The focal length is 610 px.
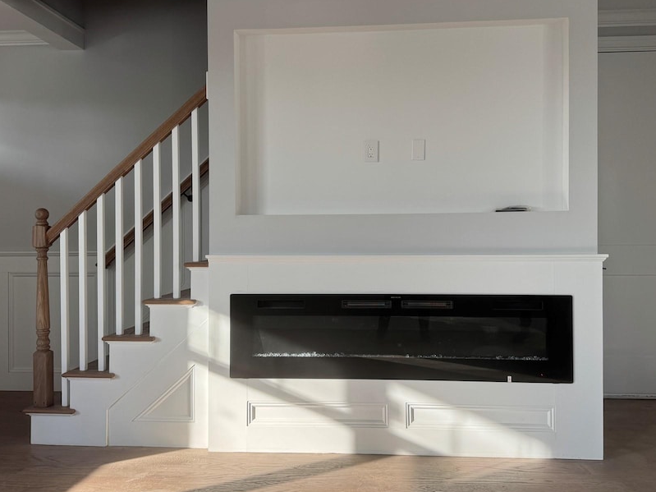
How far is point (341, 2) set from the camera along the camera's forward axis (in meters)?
2.96

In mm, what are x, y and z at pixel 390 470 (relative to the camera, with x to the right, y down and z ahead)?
(281, 1003, 2729)

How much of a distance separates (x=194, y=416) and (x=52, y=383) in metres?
0.79

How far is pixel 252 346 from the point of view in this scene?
3.02 meters

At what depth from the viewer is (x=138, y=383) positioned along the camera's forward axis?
3118 millimetres

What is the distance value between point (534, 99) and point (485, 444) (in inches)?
67.1

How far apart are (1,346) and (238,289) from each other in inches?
91.4

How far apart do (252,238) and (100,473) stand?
1262 mm

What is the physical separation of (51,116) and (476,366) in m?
3.31

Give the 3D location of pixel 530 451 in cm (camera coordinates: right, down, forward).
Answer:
(96, 97, 285)

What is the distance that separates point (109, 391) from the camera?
3134mm

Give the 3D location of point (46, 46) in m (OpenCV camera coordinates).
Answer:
(-1.94, -1.38, 4.27)

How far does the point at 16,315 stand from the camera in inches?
171

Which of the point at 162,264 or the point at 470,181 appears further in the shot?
the point at 162,264

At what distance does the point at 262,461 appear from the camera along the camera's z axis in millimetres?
2885

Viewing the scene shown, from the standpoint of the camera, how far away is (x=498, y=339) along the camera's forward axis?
9.48 feet

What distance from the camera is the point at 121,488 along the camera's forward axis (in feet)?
8.52

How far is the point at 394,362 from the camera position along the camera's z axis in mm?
2934

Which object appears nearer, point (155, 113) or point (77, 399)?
point (77, 399)

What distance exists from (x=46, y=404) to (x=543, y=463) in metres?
2.48
